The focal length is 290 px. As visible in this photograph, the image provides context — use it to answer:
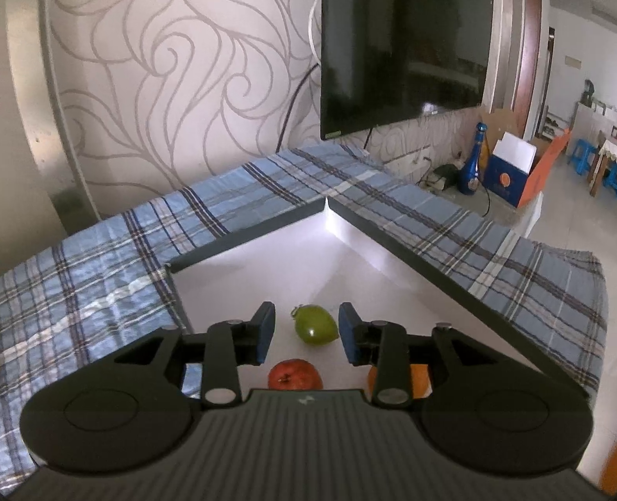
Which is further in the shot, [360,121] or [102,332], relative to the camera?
[360,121]

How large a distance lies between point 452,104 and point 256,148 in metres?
0.72

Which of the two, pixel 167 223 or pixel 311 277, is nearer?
pixel 311 277

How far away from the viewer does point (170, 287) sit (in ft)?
0.68

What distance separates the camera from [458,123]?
43.38 inches

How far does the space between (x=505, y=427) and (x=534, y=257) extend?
1.038 ft

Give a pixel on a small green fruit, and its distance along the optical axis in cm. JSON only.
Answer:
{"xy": [315, 325], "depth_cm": 19.6}

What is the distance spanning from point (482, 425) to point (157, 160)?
1.765 ft

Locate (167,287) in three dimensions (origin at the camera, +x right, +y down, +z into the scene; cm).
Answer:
(-13.6, 3.6, 25.8)

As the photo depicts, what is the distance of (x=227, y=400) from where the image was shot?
0.201ft

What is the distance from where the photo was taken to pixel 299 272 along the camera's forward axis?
26.6cm

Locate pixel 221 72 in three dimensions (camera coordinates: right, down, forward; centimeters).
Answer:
(-15.3, -31.3, 42.9)

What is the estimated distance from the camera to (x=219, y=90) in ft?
1.47

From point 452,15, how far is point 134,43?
850 millimetres

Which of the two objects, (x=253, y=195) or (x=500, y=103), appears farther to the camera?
(x=500, y=103)

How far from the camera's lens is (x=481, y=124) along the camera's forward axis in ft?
2.98

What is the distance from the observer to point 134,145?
40.4 cm

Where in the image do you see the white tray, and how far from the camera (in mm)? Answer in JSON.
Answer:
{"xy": [245, 277], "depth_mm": 260}

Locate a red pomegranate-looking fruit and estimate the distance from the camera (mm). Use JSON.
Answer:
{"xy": [295, 374], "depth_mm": 161}

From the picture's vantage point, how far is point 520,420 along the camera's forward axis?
0.04 metres
